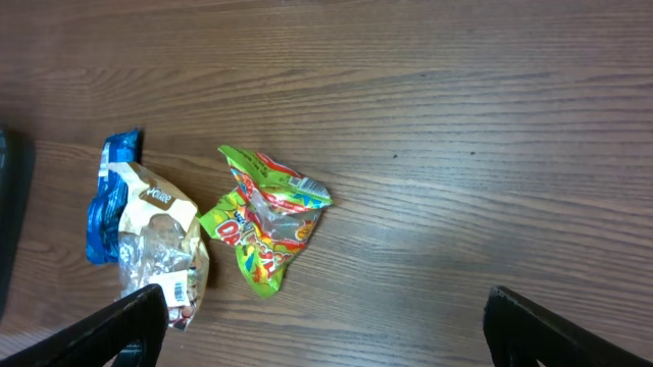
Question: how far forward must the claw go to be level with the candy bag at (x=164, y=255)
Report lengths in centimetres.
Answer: ~24.9 centimetres

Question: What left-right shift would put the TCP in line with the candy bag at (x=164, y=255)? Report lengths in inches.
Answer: 7.5 inches left

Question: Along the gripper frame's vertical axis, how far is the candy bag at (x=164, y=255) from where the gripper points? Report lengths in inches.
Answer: 6.8 inches down

